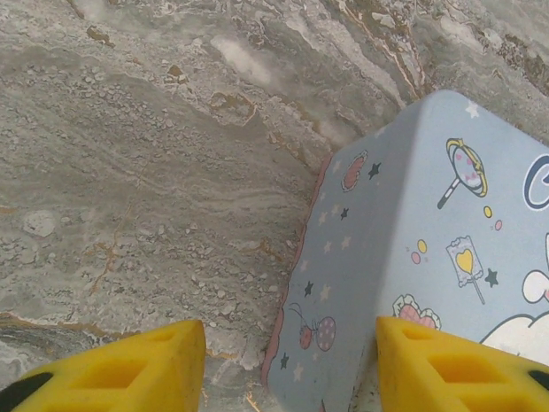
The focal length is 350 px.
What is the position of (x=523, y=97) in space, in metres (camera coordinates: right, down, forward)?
(0.178, -0.077, 0.243)

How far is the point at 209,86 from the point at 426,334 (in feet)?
0.45

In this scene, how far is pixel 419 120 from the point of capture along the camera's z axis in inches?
4.34

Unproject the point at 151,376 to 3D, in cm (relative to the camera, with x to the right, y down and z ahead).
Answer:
(-2.2, 3.1, 6.3)

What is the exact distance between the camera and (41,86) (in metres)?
0.14

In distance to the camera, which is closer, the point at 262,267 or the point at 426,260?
the point at 426,260

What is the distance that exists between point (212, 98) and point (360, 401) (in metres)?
0.14

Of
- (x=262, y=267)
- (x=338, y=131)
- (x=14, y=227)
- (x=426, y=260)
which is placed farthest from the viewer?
(x=338, y=131)

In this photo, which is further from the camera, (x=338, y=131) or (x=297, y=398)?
(x=338, y=131)

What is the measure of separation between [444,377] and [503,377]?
0.01 m

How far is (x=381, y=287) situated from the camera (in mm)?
98

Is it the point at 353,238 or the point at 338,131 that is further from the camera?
the point at 338,131

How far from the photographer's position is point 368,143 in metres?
0.14

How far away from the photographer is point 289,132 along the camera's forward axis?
0.18m

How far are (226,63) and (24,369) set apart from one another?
0.15 meters

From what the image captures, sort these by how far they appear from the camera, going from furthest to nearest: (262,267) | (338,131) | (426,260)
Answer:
(338,131), (262,267), (426,260)

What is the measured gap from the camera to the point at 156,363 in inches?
2.66

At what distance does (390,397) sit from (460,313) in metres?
0.04

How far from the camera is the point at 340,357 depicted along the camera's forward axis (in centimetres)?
10.3

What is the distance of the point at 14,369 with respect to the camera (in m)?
0.13

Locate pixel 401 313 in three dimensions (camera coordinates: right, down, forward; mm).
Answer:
(36, 30, 97)

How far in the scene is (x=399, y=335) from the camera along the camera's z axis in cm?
7.7

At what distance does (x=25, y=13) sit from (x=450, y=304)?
0.19m
